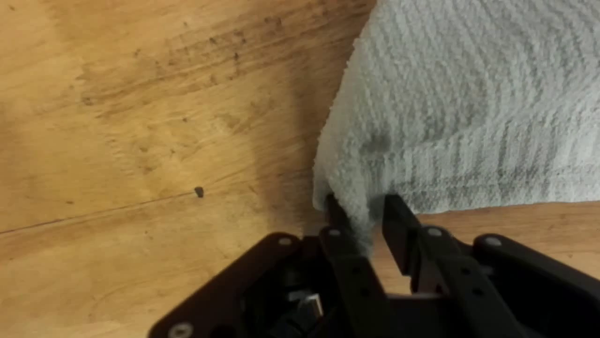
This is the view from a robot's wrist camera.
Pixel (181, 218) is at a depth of 18.1cm.
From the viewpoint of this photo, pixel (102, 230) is 18.8cm away.
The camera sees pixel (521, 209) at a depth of 16.6cm.
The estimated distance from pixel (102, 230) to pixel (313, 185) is 11.9cm.
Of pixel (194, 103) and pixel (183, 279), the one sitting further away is pixel (183, 279).
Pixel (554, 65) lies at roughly 11.8cm from the camera.
